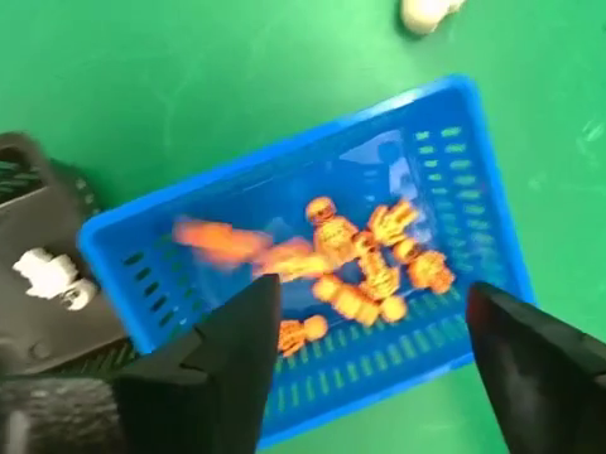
range to the blue tray at column 460, row 139 ... 15.8 cm
nearer to lens (the spot at column 259, row 313 / the spot at column 397, row 357) ... The spot at column 259, row 313
the spot at column 600, row 138 distance from lens ... 20.5 cm
sensor-to-spot at column 326, row 194 distance ... 20.1 cm
camera range to the spot at column 18, row 420 ... 3.7 cm
real distance the spot at column 600, row 138 to the blue tray at column 460, row 139 ... 10.9 cm
the spot at column 357, row 90 distance to camera ... 19.4 cm
